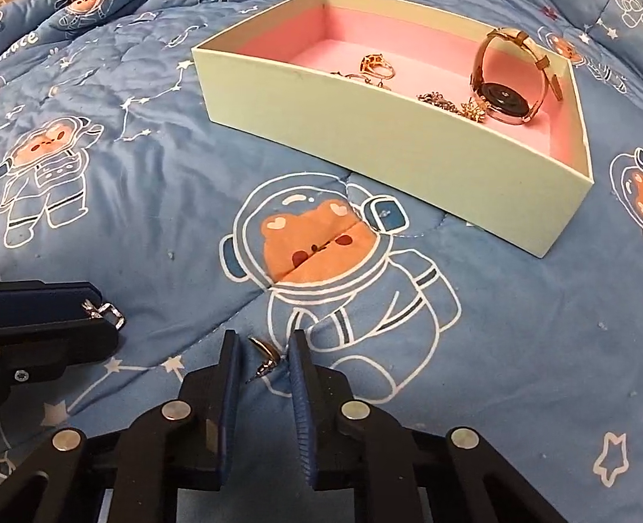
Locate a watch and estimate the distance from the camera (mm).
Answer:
[507,88], 211 mm

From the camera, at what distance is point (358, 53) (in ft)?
0.812

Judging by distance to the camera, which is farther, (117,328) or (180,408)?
(117,328)

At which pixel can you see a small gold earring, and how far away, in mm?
(265, 359), 117 mm

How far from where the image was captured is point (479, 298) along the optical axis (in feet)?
0.432

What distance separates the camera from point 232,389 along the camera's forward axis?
0.091 metres

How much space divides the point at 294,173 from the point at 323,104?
3.6 cm

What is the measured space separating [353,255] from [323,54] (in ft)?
0.610

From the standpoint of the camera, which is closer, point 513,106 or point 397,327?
point 397,327

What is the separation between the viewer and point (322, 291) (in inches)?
5.26

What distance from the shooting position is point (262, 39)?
20.1 cm

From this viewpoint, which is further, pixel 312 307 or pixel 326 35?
pixel 326 35

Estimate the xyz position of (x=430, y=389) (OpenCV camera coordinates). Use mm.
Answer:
(37, 42, 111)

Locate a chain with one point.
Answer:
[446,103]

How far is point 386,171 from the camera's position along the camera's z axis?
0.160 meters

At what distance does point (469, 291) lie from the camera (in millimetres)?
134

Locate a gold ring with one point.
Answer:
[376,68]

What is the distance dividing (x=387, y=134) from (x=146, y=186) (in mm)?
116

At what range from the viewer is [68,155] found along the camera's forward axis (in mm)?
175

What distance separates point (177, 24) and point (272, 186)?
0.956 feet

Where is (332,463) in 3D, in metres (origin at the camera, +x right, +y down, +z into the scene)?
(0.004, 0.044, 0.070)
